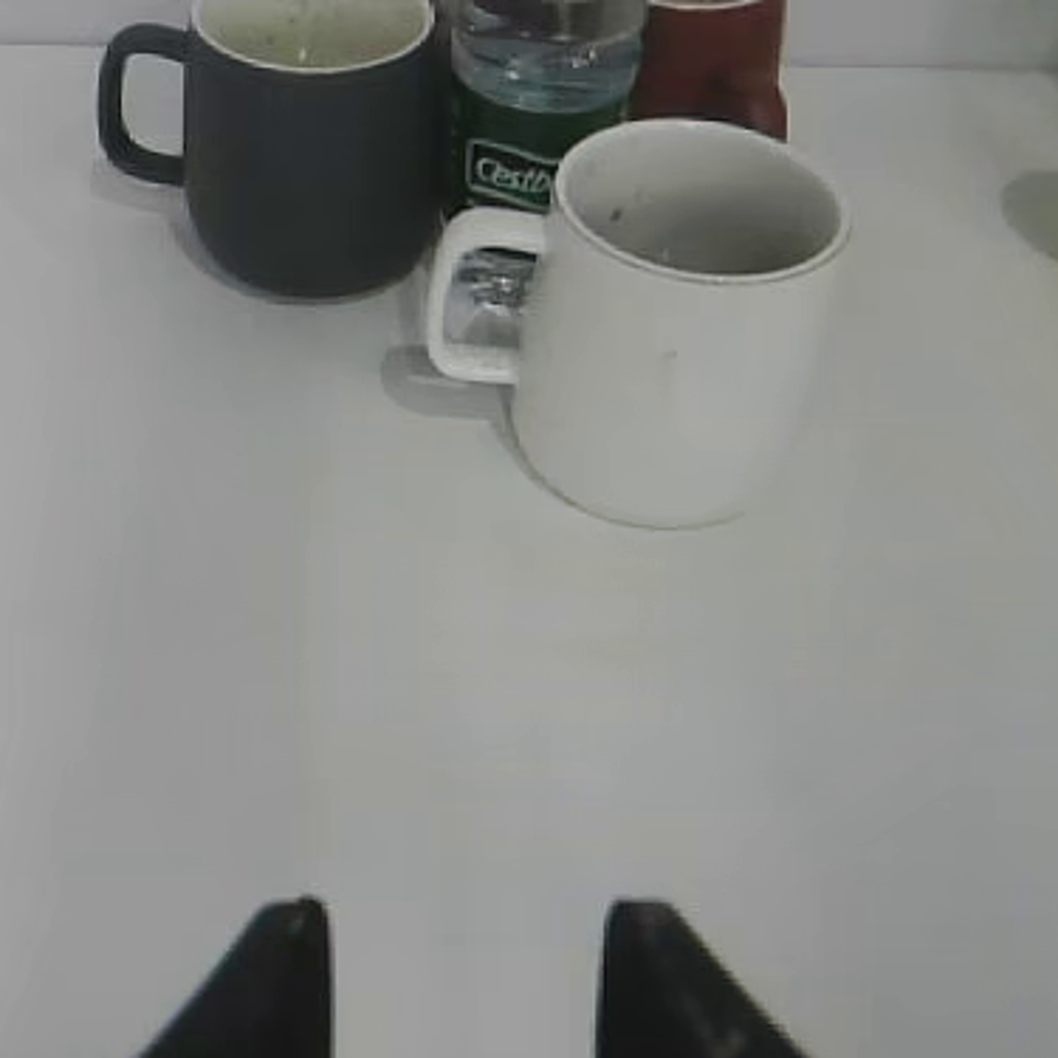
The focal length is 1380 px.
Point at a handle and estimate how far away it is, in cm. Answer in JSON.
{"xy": [167, 43], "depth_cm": 46.5}
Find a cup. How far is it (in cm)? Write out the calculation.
Position in the image: (689, 241)
Endpoints: (576, 502), (674, 119)
Size in pixels = √((674 − 576)² + (502 − 119)²) = 395 px
True size ≈ 11.5 cm
Depth = focal length × true size / size in pixels = 1380 × 11.5 / 395 = 40.2 cm
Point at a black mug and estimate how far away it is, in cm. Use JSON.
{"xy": [306, 167], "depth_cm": 44.4}
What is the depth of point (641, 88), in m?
0.481
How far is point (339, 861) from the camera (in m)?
0.334
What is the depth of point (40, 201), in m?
0.519
